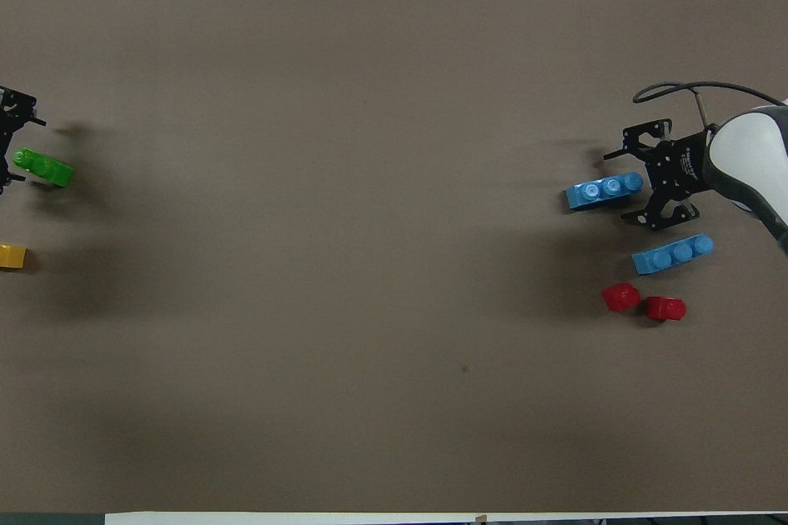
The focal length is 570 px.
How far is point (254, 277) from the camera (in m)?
0.847
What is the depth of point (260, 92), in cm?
88.2
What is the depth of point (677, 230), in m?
0.852
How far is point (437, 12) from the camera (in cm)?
89.4
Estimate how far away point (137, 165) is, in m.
0.868
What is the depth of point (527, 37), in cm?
89.0
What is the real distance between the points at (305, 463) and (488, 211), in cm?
45.5
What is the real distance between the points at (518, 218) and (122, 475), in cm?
68.3
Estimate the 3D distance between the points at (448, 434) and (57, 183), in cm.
68.4
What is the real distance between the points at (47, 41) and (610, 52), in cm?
87.6
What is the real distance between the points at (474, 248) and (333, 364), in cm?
27.0
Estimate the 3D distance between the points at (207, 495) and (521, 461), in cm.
45.1
